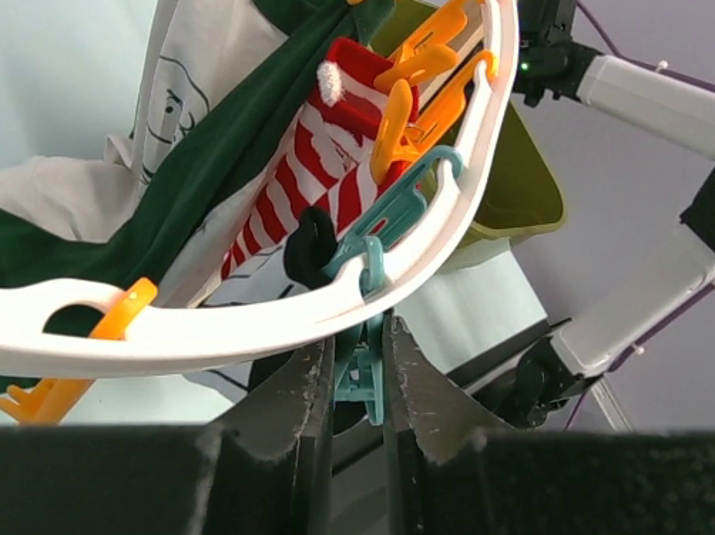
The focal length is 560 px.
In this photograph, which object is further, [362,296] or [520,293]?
[520,293]

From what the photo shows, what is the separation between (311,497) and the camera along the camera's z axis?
7.6cm

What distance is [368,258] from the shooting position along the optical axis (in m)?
0.134

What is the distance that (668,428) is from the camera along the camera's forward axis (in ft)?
2.705

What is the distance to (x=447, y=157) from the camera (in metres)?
0.166

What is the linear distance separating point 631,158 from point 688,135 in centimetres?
29.1

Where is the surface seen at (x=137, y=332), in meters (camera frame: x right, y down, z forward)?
(-0.038, 0.011, 0.095)

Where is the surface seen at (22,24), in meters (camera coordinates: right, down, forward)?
(-0.325, -0.235, 0.545)

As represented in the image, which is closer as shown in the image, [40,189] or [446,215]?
[446,215]

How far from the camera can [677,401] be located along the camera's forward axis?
808 millimetres

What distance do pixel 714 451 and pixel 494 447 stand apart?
0.044ft

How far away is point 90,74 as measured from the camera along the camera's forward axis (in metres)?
0.564

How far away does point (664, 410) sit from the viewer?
32.44 inches

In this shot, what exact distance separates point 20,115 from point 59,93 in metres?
0.047

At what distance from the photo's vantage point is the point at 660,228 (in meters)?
0.784

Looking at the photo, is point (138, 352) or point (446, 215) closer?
point (138, 352)

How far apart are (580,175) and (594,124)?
0.255 ft
